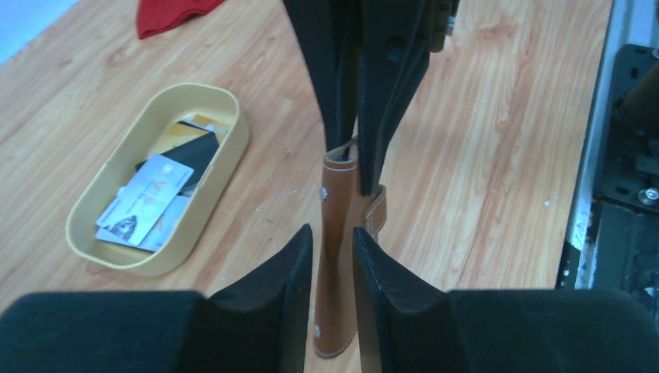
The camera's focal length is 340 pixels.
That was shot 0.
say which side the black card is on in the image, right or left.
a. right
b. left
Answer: b.
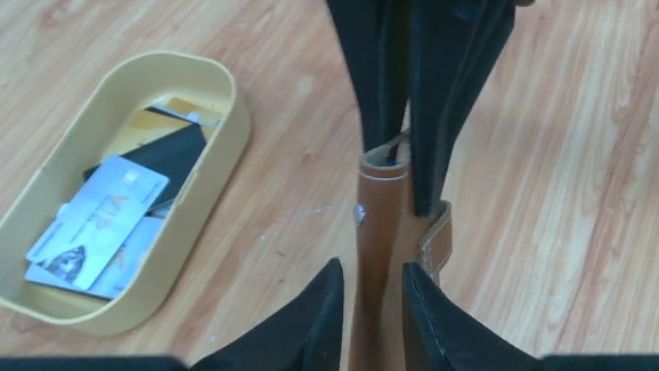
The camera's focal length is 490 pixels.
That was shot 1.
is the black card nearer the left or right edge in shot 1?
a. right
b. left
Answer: b.
